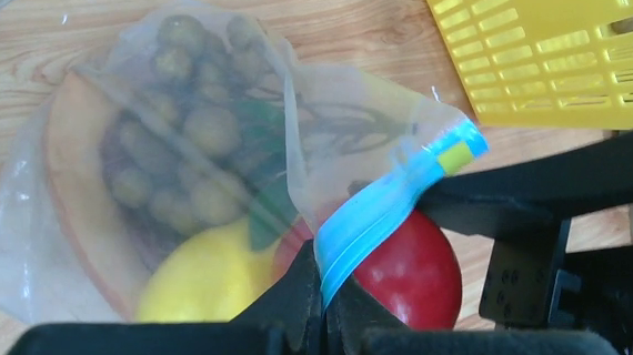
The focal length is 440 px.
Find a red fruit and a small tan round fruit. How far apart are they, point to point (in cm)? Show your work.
Red fruit: at (411, 273), depth: about 16.5 cm
Small tan round fruit: at (179, 31), depth: about 33.3 cm
Difference in the image plane: about 21.6 cm
Depth difference = 33.3 - 16.5 = 16.8 cm
Distance = sqrt(difference in the image plane^2 + depth difference^2) = sqrt(21.6^2 + 16.8^2) = 27.4 cm
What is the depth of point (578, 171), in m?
0.143
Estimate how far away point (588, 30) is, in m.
0.272
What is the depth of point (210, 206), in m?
0.293
